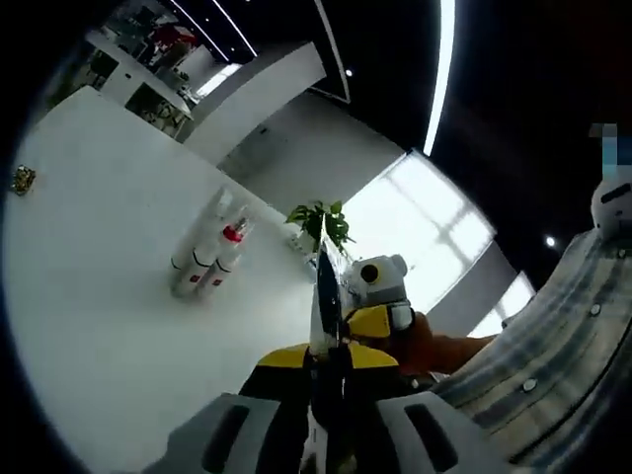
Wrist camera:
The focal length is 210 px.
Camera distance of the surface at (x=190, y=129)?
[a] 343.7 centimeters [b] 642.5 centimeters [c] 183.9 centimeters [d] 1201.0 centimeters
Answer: c
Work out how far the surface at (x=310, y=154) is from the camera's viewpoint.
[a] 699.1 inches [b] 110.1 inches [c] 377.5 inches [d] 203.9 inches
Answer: b
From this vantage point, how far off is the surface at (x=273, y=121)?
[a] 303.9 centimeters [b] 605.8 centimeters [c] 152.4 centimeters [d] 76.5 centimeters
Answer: a
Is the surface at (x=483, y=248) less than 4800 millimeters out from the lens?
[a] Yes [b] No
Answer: a
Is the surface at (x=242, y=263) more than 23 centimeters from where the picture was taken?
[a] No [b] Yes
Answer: b
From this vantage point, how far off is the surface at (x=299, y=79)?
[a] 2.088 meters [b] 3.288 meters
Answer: a
